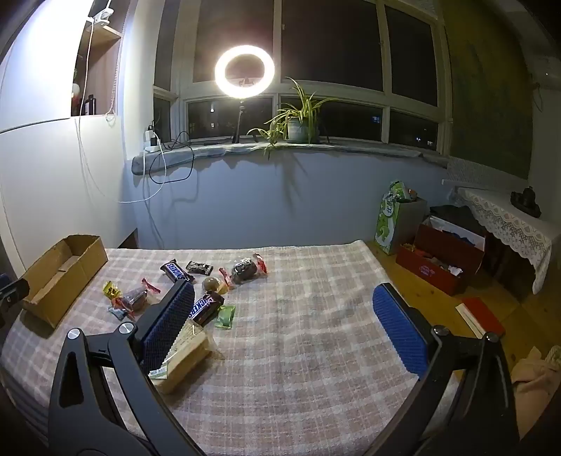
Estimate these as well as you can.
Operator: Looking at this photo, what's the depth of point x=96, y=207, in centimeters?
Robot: 55.5
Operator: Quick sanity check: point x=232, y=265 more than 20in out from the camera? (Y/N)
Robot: N.
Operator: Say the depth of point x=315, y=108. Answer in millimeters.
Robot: 774
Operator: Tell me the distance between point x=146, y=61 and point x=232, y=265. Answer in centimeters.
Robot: 110.9
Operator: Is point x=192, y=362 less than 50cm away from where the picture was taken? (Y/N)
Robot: Y.
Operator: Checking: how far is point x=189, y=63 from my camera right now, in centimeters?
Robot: 115.6
